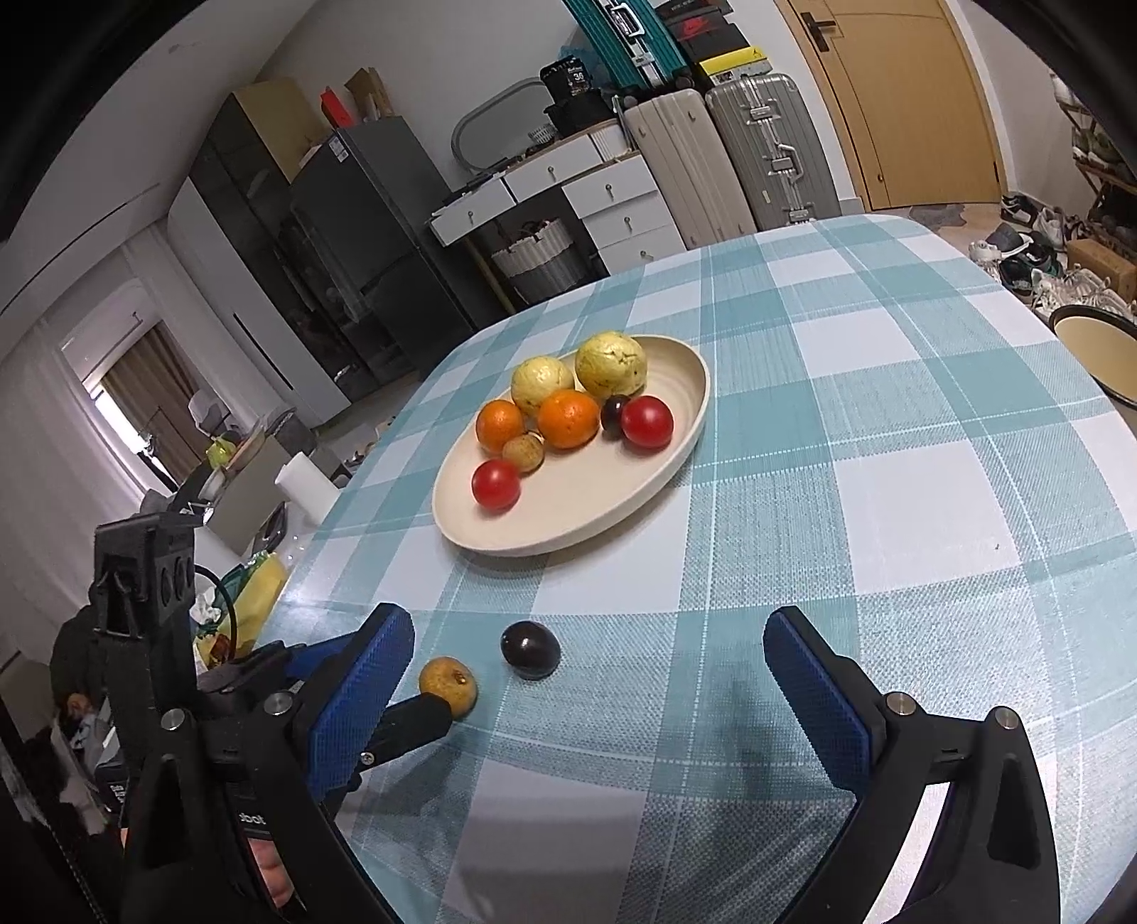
1. A graduated filter darkens the photo progressively toward its bottom edge. Which of the red tomato near <645, 418> or the brown round fruit near <448, 678> gets darkened more?
A: the red tomato
B: the brown round fruit
B
2. Sliding the red tomato near <645, 418> straight sideways in the image until it meets the brown round fruit near <448, 678>, which direction would it travel: left or right?
A: right
B: left
B
3. With pixel x growing to the right, is the x of the brown round fruit near <448, 678> minus the x of the red tomato near <645, 418> positive or negative?
A: positive
B: negative
B
